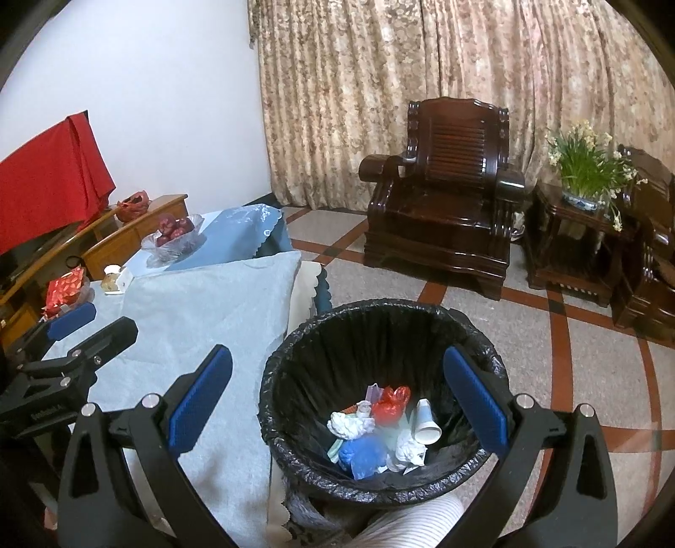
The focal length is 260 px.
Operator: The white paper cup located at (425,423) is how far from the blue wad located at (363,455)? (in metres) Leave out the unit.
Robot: 0.127
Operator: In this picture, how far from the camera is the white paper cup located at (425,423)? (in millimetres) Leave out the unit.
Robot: 400
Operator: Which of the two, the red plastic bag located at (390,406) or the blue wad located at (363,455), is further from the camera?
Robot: red plastic bag
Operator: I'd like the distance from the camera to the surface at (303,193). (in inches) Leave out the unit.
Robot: 97.9
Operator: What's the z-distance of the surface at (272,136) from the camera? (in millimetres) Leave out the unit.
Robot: 2302
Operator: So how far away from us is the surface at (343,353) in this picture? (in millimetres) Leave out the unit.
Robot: 458
